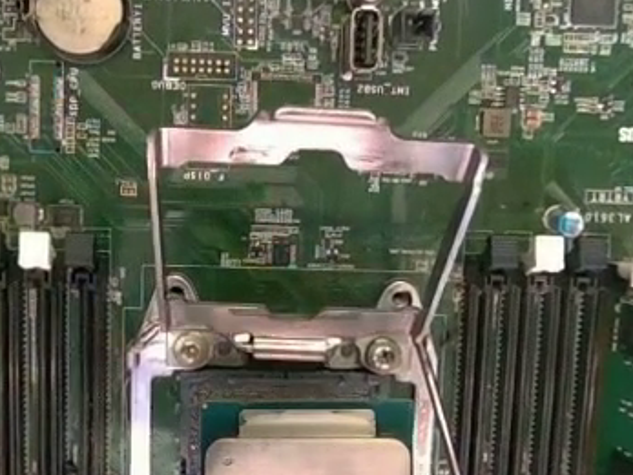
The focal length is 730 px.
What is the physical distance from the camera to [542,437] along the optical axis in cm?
18.7

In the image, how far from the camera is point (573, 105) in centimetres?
18.1

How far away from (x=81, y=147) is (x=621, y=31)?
5.28 inches

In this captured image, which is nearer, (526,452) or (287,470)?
(287,470)

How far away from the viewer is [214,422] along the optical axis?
0.154 m

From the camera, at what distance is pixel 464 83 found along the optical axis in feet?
0.584

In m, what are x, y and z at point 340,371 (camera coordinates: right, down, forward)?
(0.005, 0.032, 0.174)

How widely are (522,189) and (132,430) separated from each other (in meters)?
0.113

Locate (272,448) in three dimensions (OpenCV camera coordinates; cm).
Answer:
(-0.9, 4.4, 15.2)

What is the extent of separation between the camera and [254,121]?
174 millimetres

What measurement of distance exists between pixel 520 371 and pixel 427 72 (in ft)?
0.254

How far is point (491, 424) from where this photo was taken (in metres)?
0.186

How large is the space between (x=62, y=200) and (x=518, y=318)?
4.53 inches

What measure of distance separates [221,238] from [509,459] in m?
0.092

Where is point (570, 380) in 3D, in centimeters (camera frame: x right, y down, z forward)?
(6.3, 3.6, 18.6)

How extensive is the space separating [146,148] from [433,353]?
0.284 ft

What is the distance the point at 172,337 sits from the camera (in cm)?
17.2

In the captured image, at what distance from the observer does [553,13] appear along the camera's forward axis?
178 millimetres

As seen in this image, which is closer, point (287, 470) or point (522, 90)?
point (287, 470)

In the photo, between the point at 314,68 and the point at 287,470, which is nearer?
the point at 287,470

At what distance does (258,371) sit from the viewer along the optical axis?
6.44 inches
